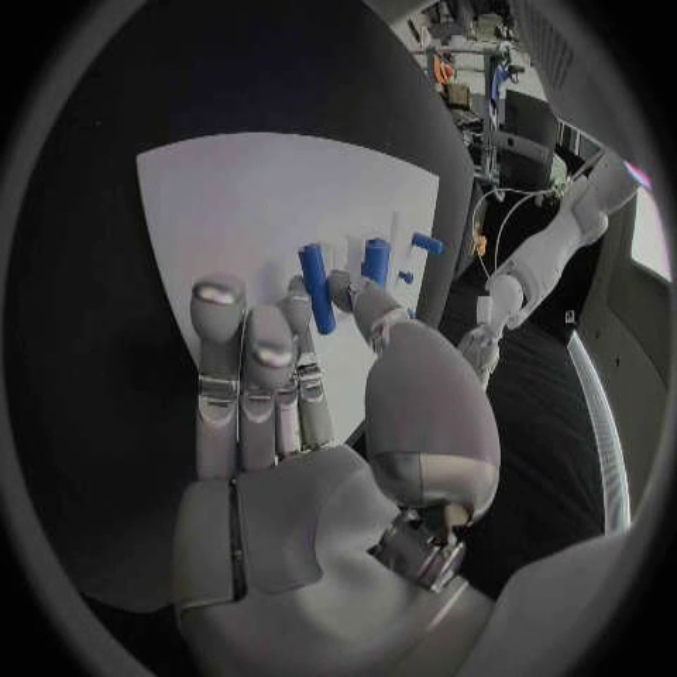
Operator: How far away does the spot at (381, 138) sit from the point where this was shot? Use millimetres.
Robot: 145 millimetres
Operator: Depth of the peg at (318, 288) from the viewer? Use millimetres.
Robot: 128 millimetres
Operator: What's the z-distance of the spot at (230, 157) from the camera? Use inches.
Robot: 3.0 inches
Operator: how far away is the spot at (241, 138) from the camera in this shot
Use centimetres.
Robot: 7.6 centimetres
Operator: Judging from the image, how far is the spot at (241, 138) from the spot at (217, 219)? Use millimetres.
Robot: 40 millimetres
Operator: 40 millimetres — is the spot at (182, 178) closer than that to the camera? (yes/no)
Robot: no
